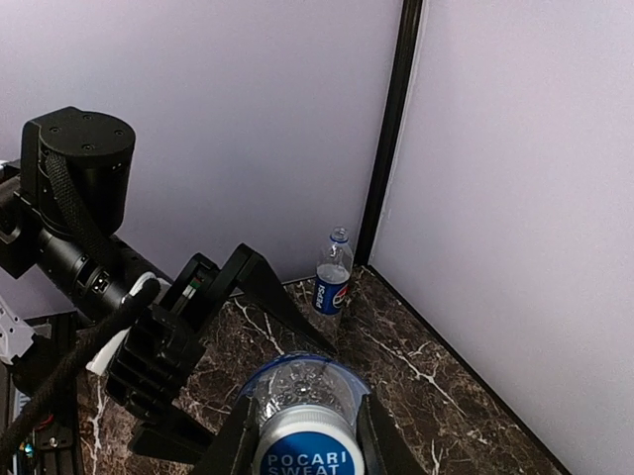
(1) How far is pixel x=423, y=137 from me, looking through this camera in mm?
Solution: 665 mm
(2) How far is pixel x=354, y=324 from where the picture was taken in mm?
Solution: 692 mm
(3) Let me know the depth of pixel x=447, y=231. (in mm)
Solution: 654 mm
